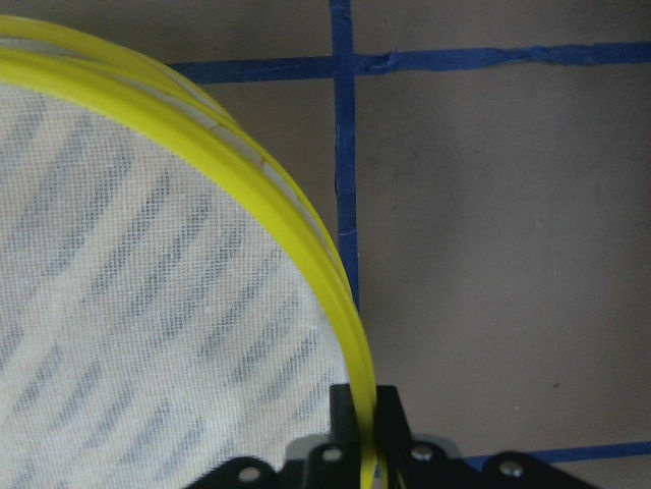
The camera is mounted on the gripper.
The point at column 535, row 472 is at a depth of 4.1 inches.
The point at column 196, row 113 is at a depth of 4.4 inches.
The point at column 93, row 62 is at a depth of 4.1 inches.
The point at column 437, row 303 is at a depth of 10.5 inches.
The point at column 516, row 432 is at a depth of 11.5 inches.
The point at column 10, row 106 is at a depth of 5.0 inches.
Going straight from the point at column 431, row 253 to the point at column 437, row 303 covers 1.2 inches.
